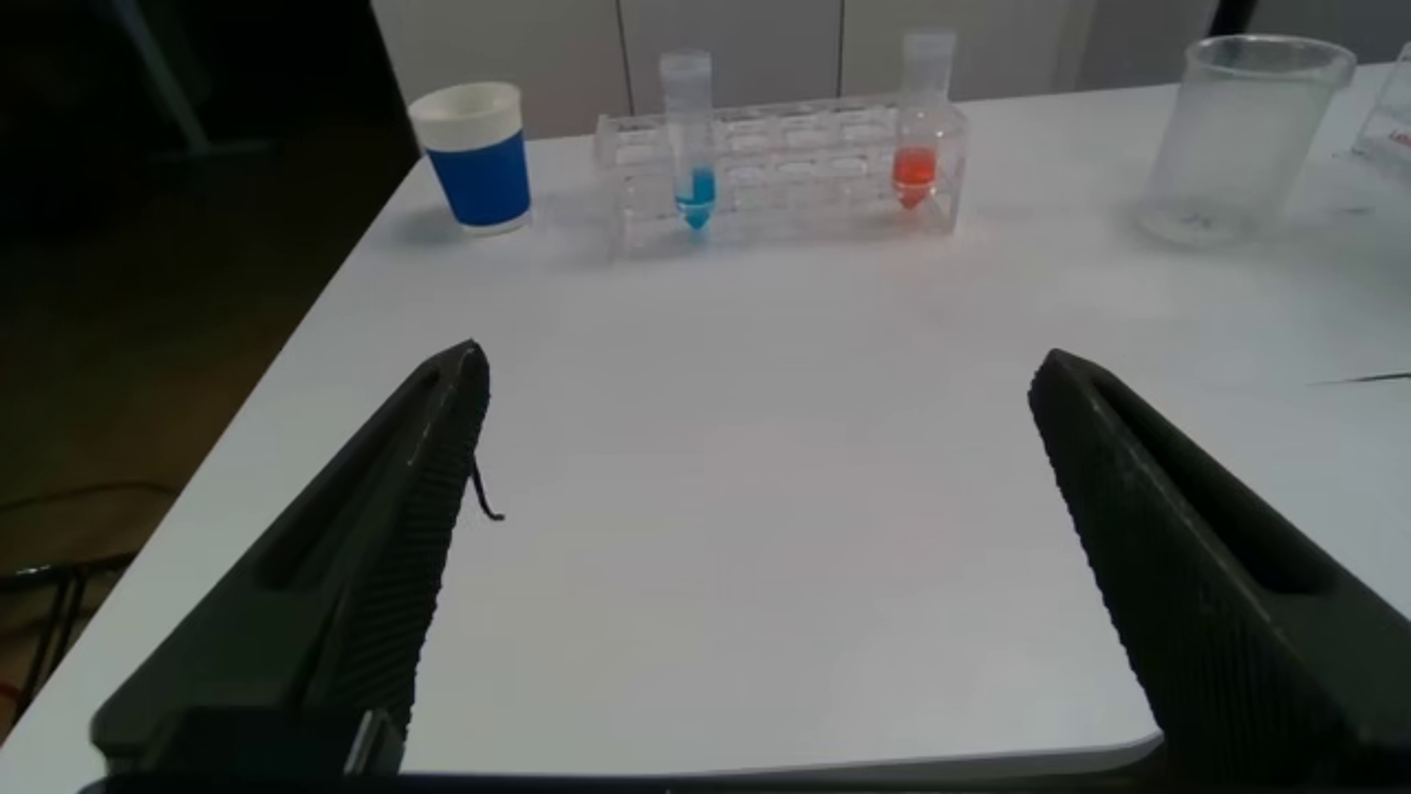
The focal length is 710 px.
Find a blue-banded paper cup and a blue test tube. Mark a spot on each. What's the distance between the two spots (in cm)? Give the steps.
Blue-banded paper cup: at (468, 124), depth: about 47.8 cm
Blue test tube: at (688, 62), depth: about 43.5 cm
Gap across the image: about 15.0 cm
Depth gap = 47.8 - 43.5 = 4.3 cm
Total distance = sqrt(gap across the image^2 + depth gap^2) = sqrt(15.0^2 + 4.3^2) = 15.6 cm
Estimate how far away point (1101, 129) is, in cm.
59.7
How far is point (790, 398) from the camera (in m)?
0.371
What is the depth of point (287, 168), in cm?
285.5
